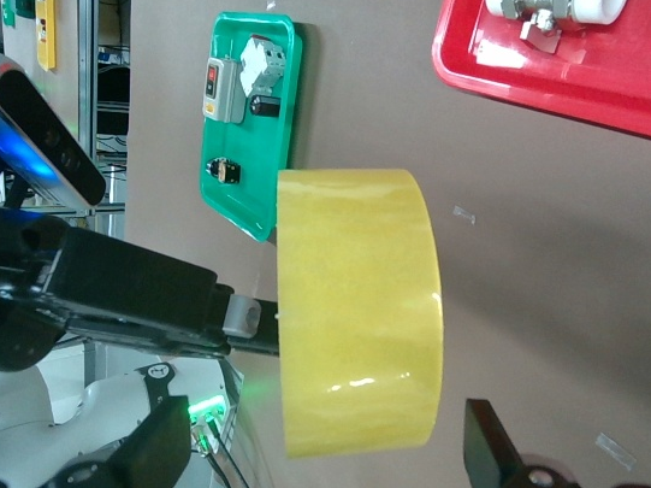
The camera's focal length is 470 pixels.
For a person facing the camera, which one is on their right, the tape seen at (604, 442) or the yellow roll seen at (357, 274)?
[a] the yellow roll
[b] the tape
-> [a]
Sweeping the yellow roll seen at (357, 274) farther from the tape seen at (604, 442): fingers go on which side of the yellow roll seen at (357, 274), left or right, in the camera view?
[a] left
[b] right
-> [b]
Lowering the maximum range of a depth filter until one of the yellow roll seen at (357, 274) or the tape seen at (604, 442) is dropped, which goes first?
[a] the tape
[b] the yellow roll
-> [a]
